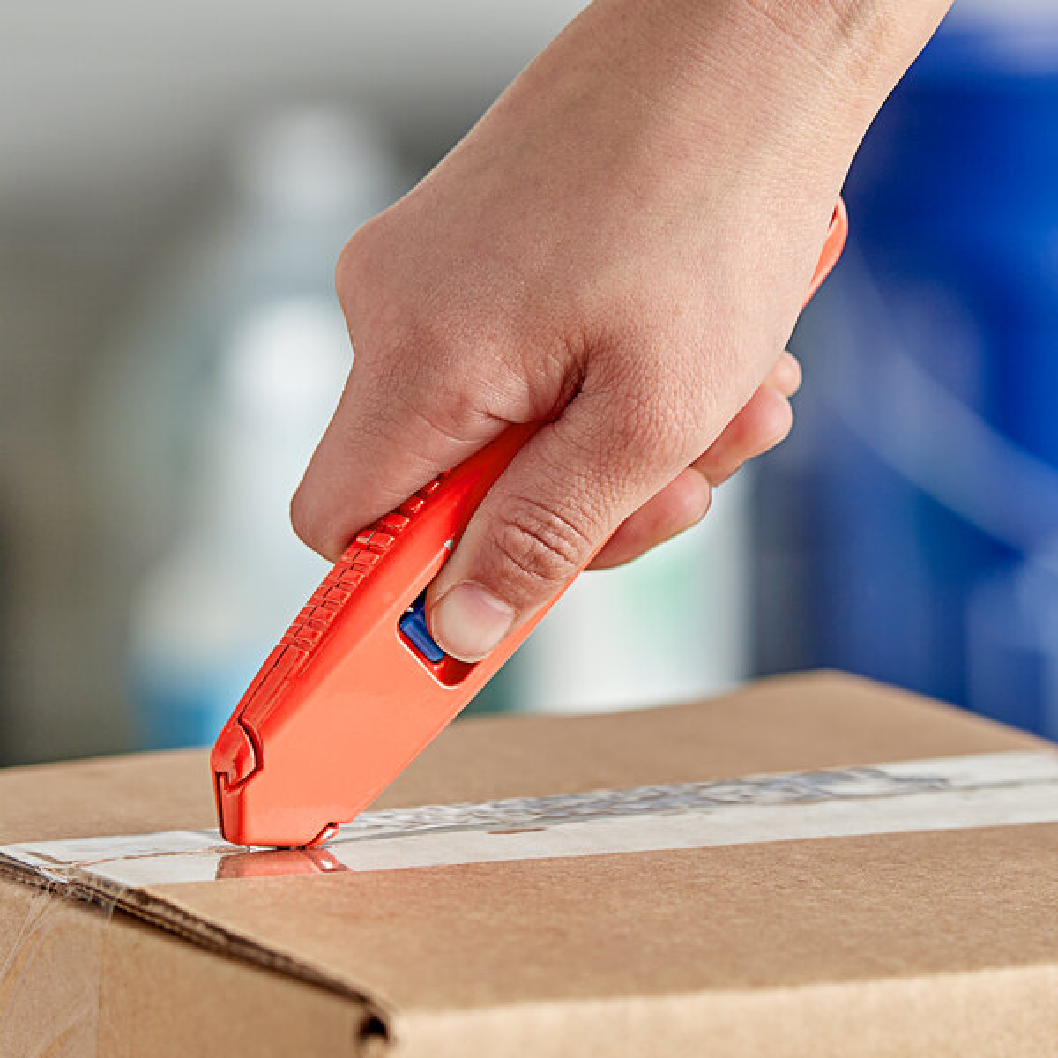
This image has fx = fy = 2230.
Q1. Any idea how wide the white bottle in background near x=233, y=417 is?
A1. 4.0 inches

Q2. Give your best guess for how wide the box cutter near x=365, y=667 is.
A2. 1.2 inches

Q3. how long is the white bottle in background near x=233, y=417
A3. 11.7 inches

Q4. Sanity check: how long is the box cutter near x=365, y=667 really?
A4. 5.9 inches

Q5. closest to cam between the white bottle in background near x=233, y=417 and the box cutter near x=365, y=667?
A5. the box cutter

